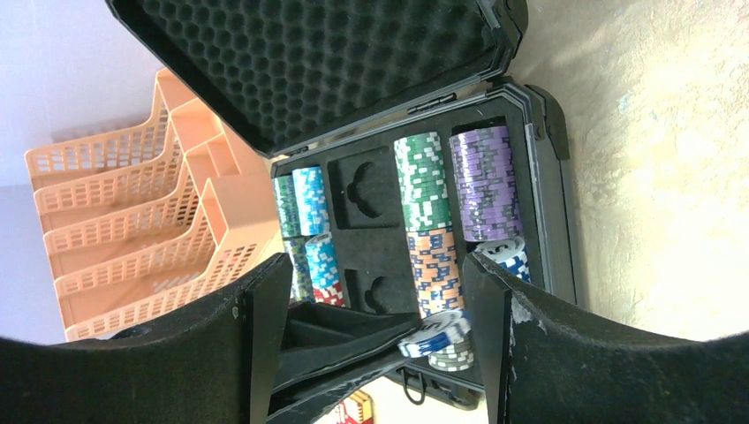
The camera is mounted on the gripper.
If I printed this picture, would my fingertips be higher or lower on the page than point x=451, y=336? higher
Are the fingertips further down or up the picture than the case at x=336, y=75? down
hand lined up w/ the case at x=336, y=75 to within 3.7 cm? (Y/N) N
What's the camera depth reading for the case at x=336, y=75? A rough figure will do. 32 cm
